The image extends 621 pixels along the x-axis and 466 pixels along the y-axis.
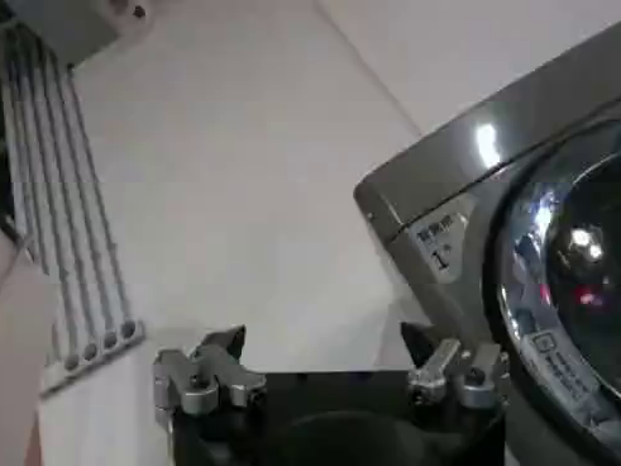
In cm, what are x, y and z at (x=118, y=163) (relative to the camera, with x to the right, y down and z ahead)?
(-101.6, -36.3, 219.7)

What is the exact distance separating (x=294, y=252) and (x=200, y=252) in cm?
43.9

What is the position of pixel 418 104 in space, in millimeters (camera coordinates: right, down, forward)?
(450, -538, 1759)

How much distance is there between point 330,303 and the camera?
1.54m

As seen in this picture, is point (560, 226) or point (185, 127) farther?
point (185, 127)

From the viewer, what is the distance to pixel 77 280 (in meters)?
1.97

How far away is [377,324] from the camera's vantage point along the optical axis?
144.9 centimetres

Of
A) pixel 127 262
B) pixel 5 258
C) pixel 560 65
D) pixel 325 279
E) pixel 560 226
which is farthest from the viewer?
pixel 127 262

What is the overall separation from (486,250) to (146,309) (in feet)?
4.99

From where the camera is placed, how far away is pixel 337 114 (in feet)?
6.13

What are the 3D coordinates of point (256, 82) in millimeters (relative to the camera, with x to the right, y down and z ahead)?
(-275, -753, 2107)

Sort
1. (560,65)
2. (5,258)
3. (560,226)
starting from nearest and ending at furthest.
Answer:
(560,226), (560,65), (5,258)

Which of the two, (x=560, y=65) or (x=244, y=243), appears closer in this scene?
(x=560, y=65)

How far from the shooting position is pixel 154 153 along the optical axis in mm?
2138

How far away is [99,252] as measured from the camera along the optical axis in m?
2.00

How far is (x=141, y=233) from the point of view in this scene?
1963 mm

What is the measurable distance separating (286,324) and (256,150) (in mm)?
835

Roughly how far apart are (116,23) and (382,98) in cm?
192.5

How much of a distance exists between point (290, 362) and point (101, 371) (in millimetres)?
854

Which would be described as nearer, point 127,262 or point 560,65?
point 560,65

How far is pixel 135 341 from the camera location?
5.656 feet

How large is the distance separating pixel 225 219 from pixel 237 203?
3.50 inches

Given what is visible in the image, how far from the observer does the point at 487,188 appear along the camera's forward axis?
2.368 feet
